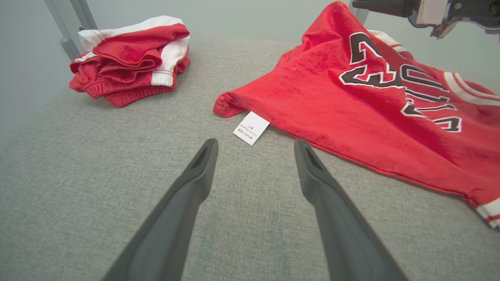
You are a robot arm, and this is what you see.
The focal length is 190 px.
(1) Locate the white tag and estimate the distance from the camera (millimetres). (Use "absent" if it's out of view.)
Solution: (250, 127), 202 mm
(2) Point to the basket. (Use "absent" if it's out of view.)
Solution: absent
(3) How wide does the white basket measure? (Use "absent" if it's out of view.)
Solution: absent
